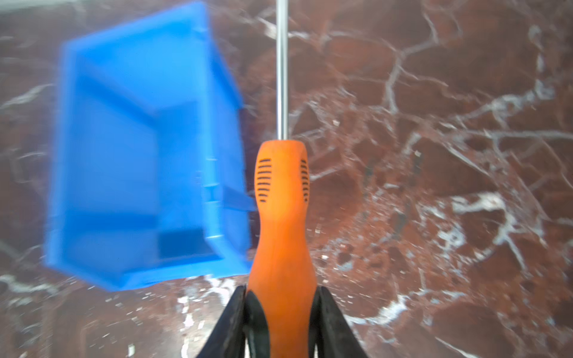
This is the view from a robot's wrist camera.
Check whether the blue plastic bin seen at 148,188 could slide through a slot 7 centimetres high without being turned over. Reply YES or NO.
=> NO
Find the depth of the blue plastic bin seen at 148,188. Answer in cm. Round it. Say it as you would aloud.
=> Twenty-seven centimetres
